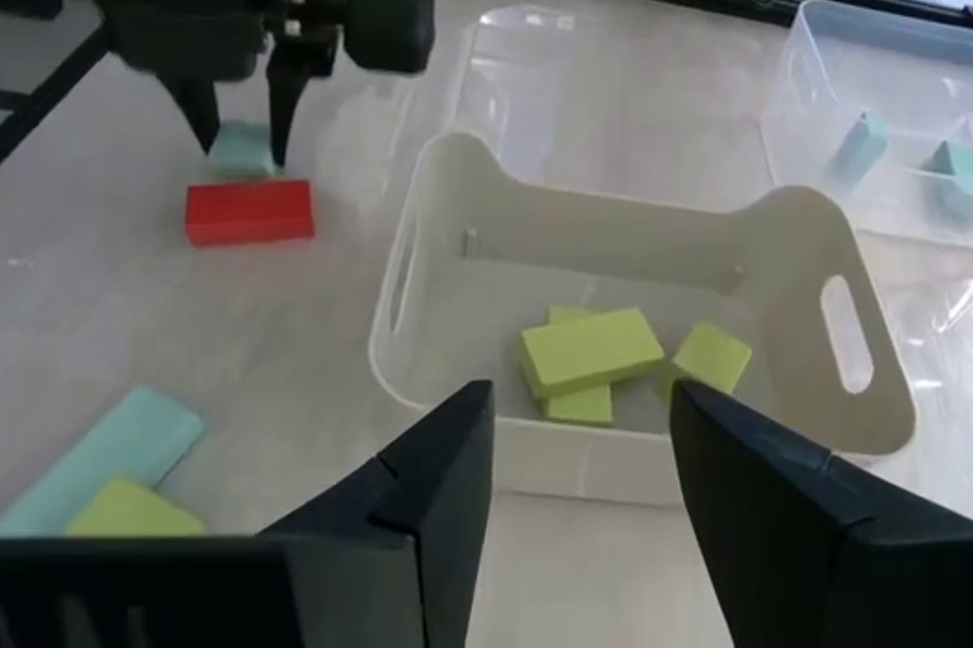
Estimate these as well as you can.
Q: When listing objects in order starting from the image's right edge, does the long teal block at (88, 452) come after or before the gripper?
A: After
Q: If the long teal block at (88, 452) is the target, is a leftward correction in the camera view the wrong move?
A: No
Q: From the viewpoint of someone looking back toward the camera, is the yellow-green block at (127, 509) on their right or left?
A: Right
